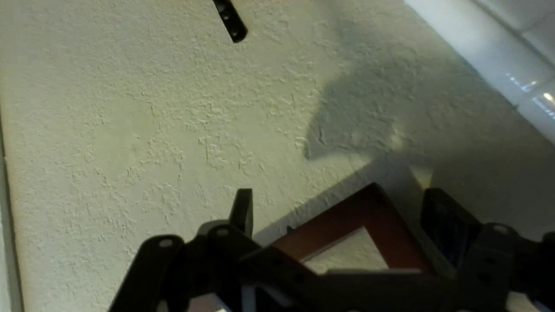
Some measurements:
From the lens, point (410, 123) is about 18.2 centimetres away.
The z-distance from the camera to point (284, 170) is 21.4 centimetres.
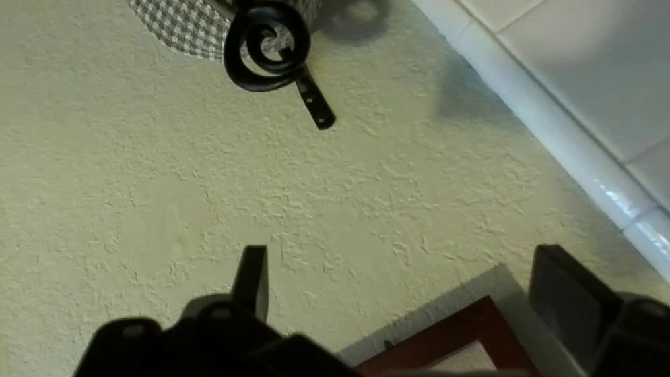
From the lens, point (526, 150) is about 29.8 centimetres away.
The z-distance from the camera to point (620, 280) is 25.8 centimetres.
